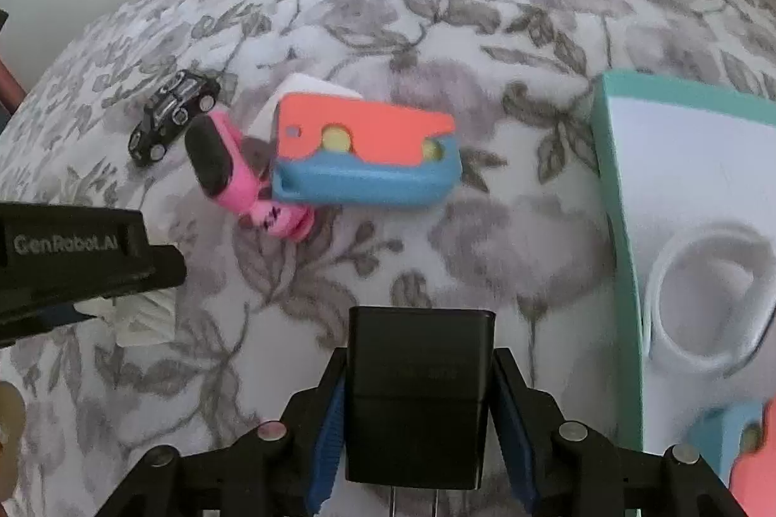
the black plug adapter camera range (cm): 10
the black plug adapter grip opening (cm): 4
